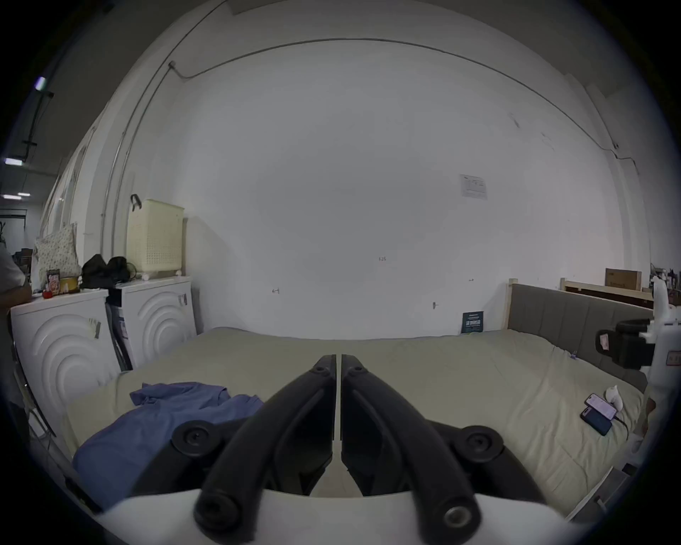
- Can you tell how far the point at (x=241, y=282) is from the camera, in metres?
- 1.207 m.
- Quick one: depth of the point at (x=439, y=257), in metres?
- That's 1.138 m.
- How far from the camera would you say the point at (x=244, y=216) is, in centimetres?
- Looks like 118.3 cm.
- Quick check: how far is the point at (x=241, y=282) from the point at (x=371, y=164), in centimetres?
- Just about 112.0 cm.
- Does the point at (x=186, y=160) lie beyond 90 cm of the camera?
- Yes.
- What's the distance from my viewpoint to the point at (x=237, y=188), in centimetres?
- Around 117.6 cm.
